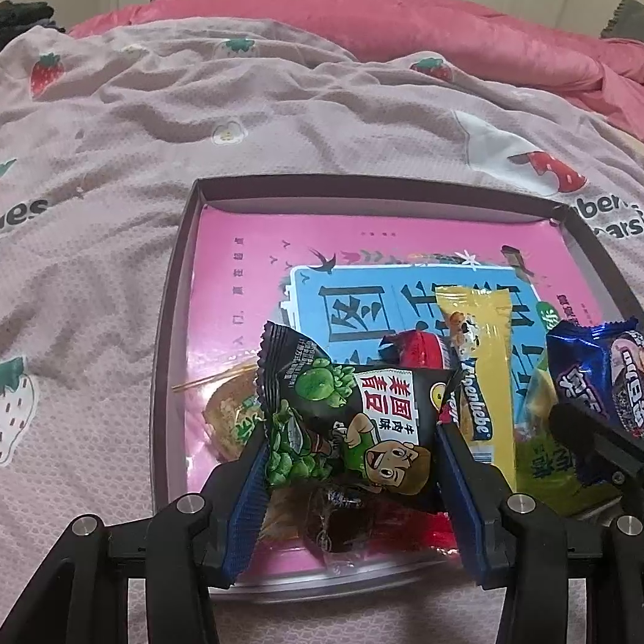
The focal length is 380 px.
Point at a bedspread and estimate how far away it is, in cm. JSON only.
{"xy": [54, 311], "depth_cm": 15.7}
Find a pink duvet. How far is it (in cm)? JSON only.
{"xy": [607, 77], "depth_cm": 65.2}
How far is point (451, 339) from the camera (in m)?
0.170
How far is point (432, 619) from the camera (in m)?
0.124
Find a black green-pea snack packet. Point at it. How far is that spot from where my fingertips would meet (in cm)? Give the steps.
Where the fingertips would meet: pixel (359, 432), depth ≈ 13.1 cm
Black green-pea snack packet: pixel (349, 424), depth ≈ 10.3 cm
Ahead = object depth - fingertip depth = 10.3 - 13.1 = -2.8 cm
Right of the fingertips ≈ -0.3 cm
Down from the fingertips ≈ -1.0 cm
Distance = √(ahead² + right² + down²) = √((-2.8)² + (-0.3)² + (-1.0)²) = 3.0 cm
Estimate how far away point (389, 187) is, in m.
0.248
